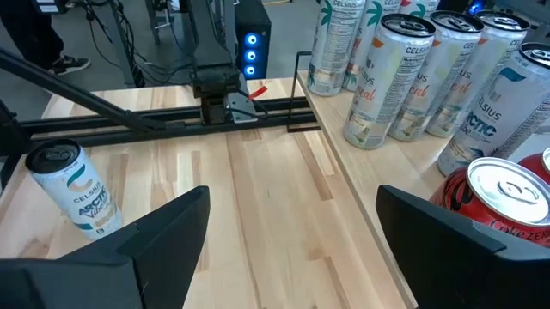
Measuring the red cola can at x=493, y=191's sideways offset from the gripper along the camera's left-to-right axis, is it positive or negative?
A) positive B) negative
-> A) positive
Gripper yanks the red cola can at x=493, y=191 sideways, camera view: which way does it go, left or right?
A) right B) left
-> B) left
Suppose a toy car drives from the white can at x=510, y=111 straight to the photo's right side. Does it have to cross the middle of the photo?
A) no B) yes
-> A) no
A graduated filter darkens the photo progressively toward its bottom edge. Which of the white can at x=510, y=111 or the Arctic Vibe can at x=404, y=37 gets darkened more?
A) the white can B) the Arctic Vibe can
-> A) the white can
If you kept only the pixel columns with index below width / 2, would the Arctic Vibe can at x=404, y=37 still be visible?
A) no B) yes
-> A) no
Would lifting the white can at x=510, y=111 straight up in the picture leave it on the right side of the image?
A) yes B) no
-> A) yes
